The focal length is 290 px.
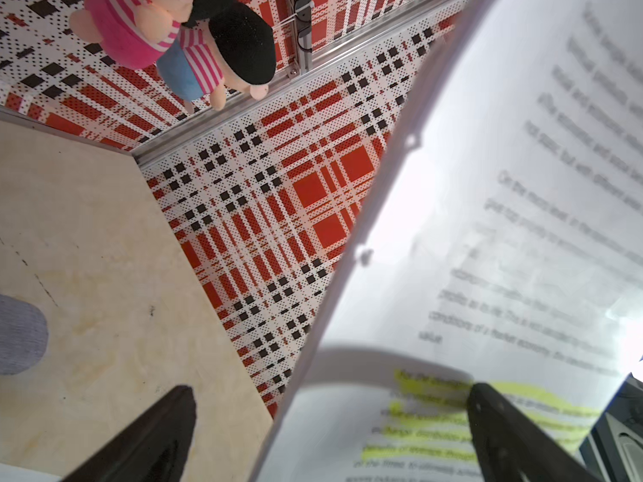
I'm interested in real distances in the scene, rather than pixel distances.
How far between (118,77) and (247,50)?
0.253m

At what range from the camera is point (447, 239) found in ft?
0.227

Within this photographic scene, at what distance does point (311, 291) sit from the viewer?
0.789 meters

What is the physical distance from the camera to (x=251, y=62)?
440mm

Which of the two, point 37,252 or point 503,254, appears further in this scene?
point 37,252

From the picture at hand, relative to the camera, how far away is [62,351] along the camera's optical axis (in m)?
0.336

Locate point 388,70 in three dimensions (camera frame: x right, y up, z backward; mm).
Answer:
(177, 417, -739)

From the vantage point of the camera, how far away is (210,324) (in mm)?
659

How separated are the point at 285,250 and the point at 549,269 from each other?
2.336 feet

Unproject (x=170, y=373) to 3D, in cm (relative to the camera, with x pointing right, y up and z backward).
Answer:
(-24.2, -20.0, -47.5)

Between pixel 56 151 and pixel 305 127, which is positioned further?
pixel 305 127

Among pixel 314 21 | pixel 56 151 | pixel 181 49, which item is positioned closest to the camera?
pixel 181 49

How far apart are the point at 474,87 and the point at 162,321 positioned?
0.576 m

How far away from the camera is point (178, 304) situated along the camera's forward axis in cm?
58.1

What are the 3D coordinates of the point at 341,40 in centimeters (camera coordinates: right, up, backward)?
(5.0, 46.0, -69.8)

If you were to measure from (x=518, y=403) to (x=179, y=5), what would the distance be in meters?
0.387

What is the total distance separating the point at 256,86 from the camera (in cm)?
46.7

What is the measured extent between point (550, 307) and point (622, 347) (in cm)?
5.1

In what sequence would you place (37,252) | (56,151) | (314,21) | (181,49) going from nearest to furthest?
(37,252), (181,49), (56,151), (314,21)

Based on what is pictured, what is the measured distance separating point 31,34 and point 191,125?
348 millimetres

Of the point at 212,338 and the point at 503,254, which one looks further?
the point at 212,338

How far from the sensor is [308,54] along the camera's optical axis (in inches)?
24.47

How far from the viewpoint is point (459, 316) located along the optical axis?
81 millimetres
